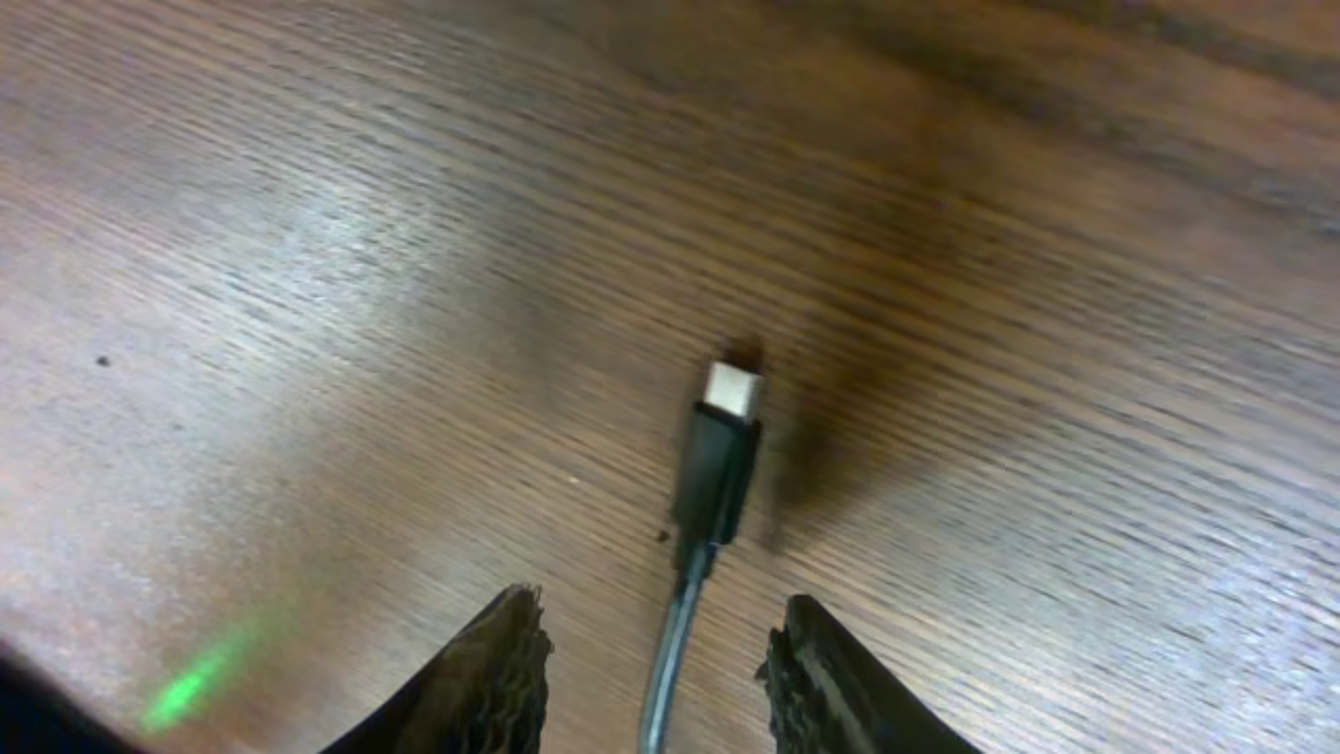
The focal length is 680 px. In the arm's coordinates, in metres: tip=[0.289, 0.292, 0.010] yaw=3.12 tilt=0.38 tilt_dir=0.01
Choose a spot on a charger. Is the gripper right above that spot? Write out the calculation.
Charger: at (712, 472)
Spot straight below the gripper: (700, 555)
Gap right in the image ≈ 0.002 m
Gap up in the image ≈ 0.017 m
Image right, in the arm's axes = (cos(yaw), sin(yaw)) = (cos(3.12), sin(3.12)) = (-1.000, 0.022)
Image up, in the arm's axes = (-sin(yaw), cos(yaw)) = (-0.022, -1.000)
Move = gap right × image right + gap up × image up = 0.002 × (-1.000, 0.022) + 0.017 × (-0.022, -1.000) = (-0.002, -0.017) m
Target = tip + move = (0.289, 0.292) + (-0.002, -0.017) = (0.287, 0.275) m
Distance to move = √((-0.002)² + (-0.017)²) = 0.017 m
Lined up (within 0.02 m)? 0.017 < 0.02, so yes
